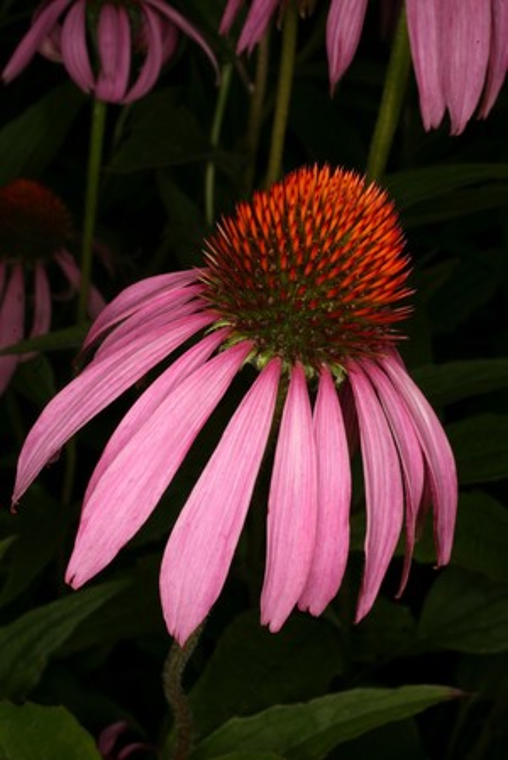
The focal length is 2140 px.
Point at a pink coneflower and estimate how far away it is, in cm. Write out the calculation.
Position in the image: (305, 371)
Opposite edges: (170, 628), (359, 178)
Span in pixels = √((359 − 170)² + (628 − 178)²) = 488 px
Actual span ≈ 8.4 cm
Distance from the camera = focal length × actual span / span in pixels = 2140 × 8.4 / 488 = 36.8 cm
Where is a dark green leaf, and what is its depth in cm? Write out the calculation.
Position in the image: (320, 720)
Opposite edges: (192, 754), (456, 693)
Span in pixels = √((456 − 192)² + (754 − 693)²) = 271 px
Actual span ≈ 4.8 cm
Distance from the camera = focal length × actual span / span in pixels = 2140 × 4.8 / 271 = 37.9 cm
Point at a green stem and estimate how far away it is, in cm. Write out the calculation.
Position in the image: (92, 200)
Opposite edges: (82, 320), (99, 100)
Span in pixels = √((99 − 82)² + (320 − 100)²) = 221 px
Actual span ≈ 5.2 cm
Distance from the camera = focal length × actual span / span in pixels = 2140 × 5.2 / 221 = 50.4 cm
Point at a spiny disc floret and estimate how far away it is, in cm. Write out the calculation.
Position in the image: (310, 268)
Opposite edges: (209, 300), (402, 239)
Span in pixels = √((402 − 209)² + (300 − 239)²) = 202 px
Actual span ≈ 3.8 cm
Distance from the camera = focal length × actual span / span in pixels = 2140 × 3.8 / 202 = 40.3 cm
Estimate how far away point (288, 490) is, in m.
0.34
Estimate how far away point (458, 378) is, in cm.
42.6
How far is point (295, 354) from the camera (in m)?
0.38
